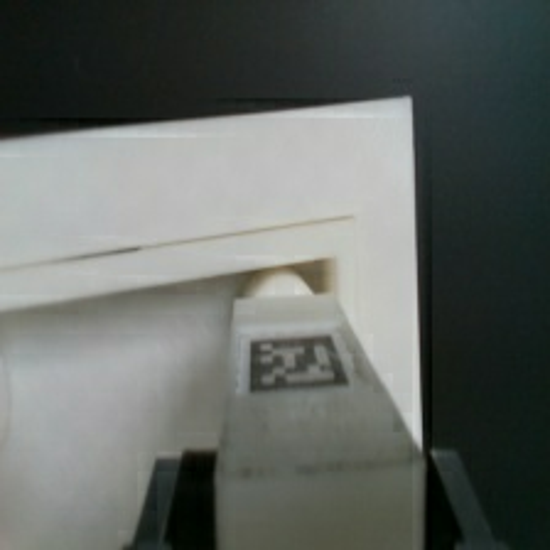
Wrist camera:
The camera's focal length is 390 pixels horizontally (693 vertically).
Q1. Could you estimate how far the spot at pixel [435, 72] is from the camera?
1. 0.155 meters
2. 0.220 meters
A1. 1

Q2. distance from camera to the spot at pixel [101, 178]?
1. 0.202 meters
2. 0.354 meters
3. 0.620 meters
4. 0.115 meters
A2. 4

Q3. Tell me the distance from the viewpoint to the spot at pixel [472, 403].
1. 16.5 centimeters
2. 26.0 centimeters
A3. 1

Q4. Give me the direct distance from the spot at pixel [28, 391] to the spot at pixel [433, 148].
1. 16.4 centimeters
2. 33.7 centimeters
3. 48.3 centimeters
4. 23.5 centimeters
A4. 1

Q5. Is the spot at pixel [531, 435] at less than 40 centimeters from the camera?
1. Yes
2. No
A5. 1

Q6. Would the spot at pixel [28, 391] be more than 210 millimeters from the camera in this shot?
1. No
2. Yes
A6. 1

